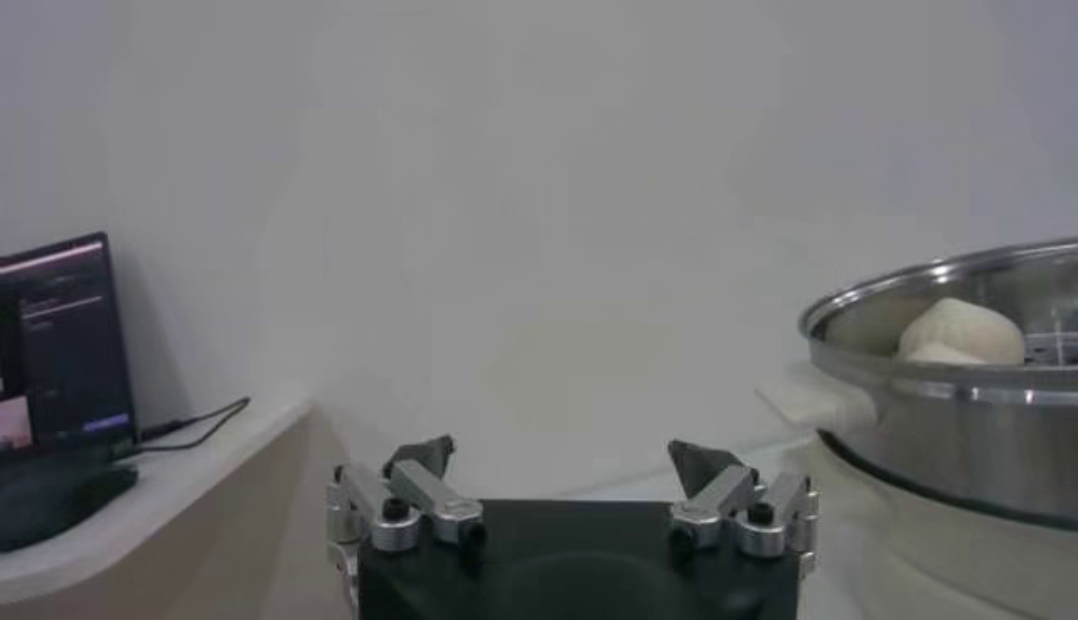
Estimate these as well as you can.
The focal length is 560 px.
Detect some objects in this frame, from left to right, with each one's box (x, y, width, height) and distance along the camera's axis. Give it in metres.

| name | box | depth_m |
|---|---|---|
| black laptop | [0, 232, 138, 319] | 0.632 |
| metal steamer pot | [800, 239, 278, 290] | 0.248 |
| white steamed bun | [899, 298, 127, 66] | 0.399 |

